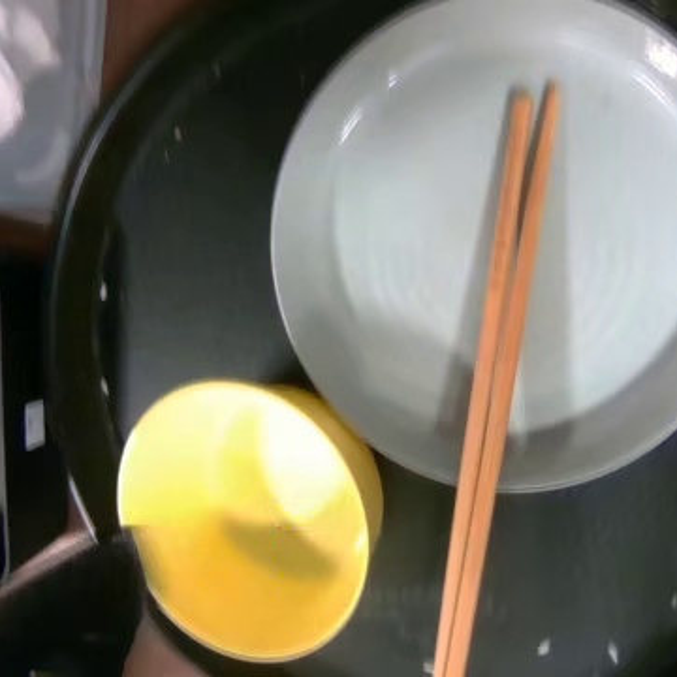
To line the gripper up with the chopstick at (454,645), it needs to move 0.9 cm right.
To point right at the plate at (386,188), I need to shift 1.9 cm left and 2.1 cm up.
Relative to the jaws, the side-to-side position of the shallow black tray at (615,551) is 7.7 cm right.
Aligning the fingers with the chopstick at (454,645), as seen in the wrist camera, takes a vertical move of 14.0 cm down.
